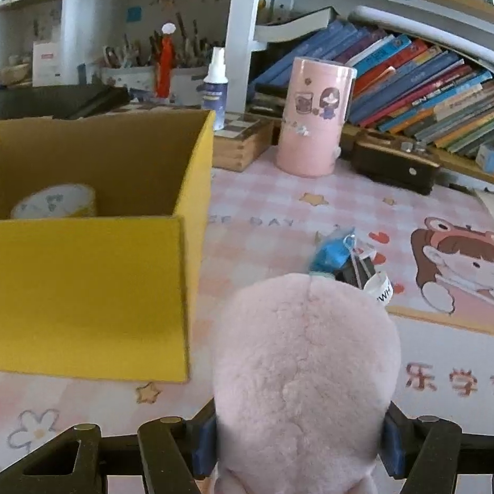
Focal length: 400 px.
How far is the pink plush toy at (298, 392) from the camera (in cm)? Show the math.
Actual size ~ 5.5 cm
Endpoints: (214, 392), (392, 393)
Size in the image = sqrt((392 - 214)**2 + (393 - 392)**2) = 178 px
Depth = focal length * actual size / size in the image = 400 * 5.5 / 178 = 12.4 cm
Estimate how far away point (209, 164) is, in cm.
31.4
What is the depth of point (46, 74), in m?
0.632
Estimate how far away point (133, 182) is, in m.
0.346
